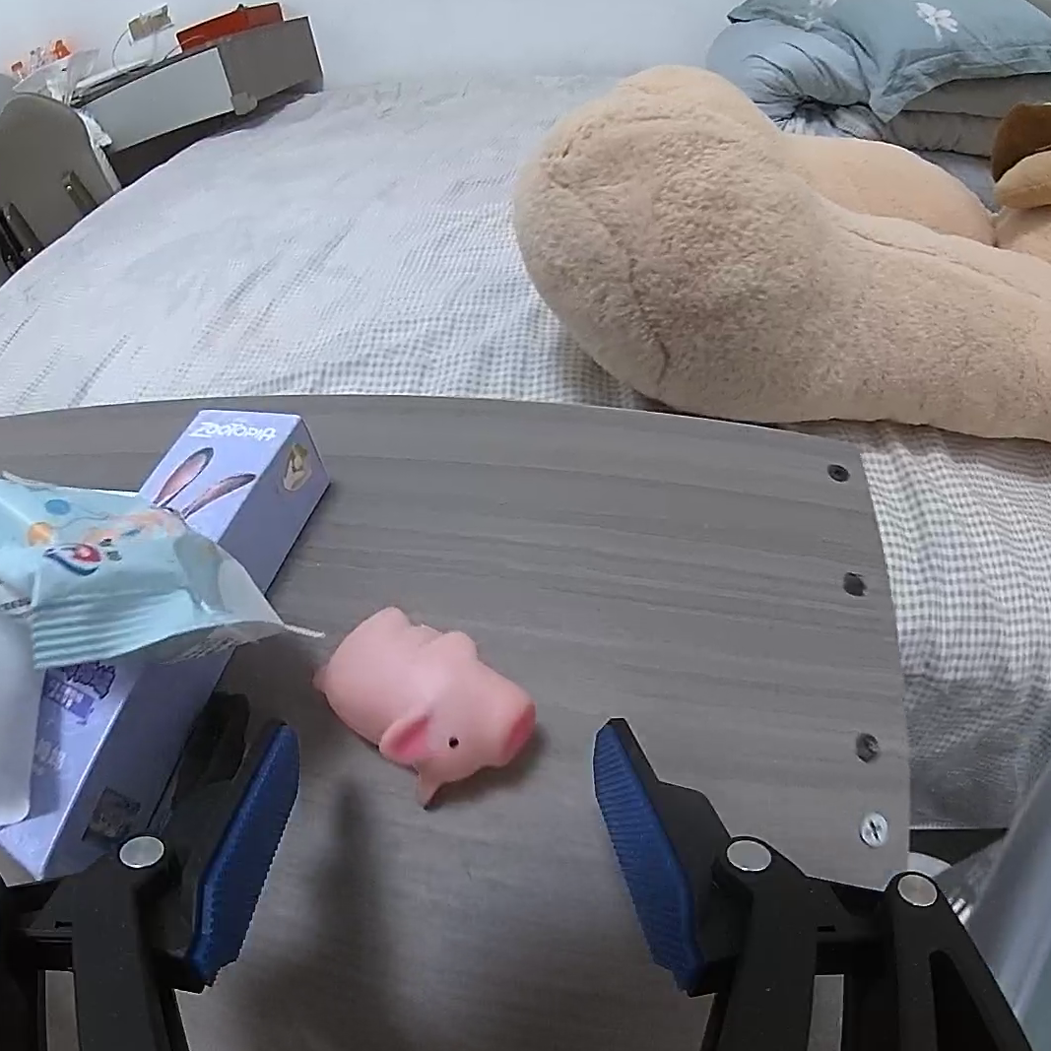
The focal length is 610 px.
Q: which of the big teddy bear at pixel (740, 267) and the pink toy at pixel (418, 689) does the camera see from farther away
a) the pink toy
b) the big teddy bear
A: b)
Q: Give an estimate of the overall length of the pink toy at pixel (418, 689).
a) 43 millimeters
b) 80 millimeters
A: a)
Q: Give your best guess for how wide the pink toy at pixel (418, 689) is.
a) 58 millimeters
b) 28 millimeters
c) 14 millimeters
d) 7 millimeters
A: b)
